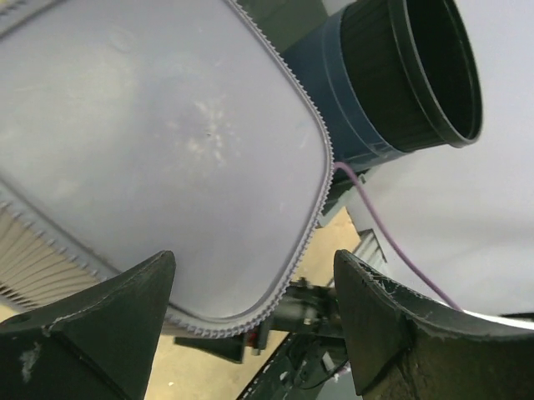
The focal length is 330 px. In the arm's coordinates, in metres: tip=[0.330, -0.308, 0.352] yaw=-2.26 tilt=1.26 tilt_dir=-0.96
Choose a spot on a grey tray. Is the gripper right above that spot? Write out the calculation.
Grey tray: at (160, 129)
Spot straight below the gripper: (214, 265)
Error right in the picture: about -0.038 m
Error up in the picture: about 0.066 m
Picture right, in the arm's axes = (cos(yaw), sin(yaw)) = (cos(-2.26), sin(-2.26)) = (-0.636, -0.772)
Picture up, in the arm's axes = (-sin(yaw), cos(yaw)) = (0.772, -0.636)
Move = error right * picture right + error up * picture up = -0.038 * (-0.636, -0.772) + 0.066 * (0.772, -0.636) = (0.075, -0.013) m
New position = tip + move = (0.330, -0.308) + (0.075, -0.013) = (0.405, -0.321) m
Distance to move = sqrt(0.075^2 + (-0.013)^2) = 0.076 m
Lined up (within 0.02 m)? 0.076 >= 0.02, so no
